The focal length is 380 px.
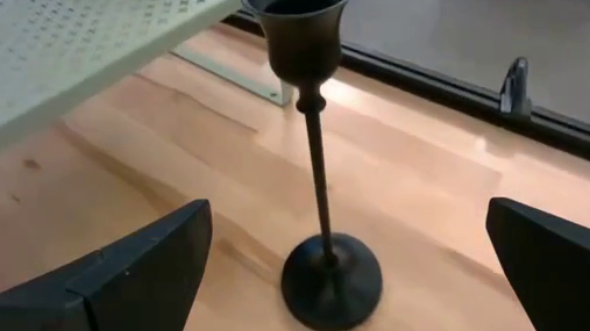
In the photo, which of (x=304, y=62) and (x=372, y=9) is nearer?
(x=304, y=62)

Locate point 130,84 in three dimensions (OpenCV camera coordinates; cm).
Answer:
(-18.8, -9.4, 44.7)

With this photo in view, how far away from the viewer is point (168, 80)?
1.454ft

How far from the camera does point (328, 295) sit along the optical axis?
25.0cm

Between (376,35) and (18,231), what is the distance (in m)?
1.922

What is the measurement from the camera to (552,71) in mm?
1629

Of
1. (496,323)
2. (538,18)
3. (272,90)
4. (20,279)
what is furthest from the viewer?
(538,18)

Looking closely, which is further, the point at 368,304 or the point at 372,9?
the point at 372,9

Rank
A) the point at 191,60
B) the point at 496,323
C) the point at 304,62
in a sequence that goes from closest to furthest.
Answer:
the point at 304,62, the point at 496,323, the point at 191,60

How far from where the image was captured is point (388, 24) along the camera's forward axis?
2.027m

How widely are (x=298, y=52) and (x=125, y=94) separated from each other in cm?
37.6

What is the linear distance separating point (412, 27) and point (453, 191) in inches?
75.61

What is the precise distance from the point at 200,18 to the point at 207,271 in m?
0.177

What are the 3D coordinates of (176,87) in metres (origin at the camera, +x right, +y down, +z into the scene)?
(-0.131, -0.087, 0.430)

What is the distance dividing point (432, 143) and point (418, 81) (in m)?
0.077

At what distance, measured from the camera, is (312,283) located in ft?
0.840

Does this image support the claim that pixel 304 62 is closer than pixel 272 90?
Yes

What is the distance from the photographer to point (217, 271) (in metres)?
0.280

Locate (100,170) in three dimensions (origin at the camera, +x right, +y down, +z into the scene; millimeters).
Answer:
(-177, 4, 359)

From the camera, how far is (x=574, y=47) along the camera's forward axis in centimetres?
172.3

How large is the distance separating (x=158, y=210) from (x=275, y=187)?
0.097 m

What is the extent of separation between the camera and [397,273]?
263mm

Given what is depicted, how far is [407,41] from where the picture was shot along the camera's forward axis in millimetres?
1908
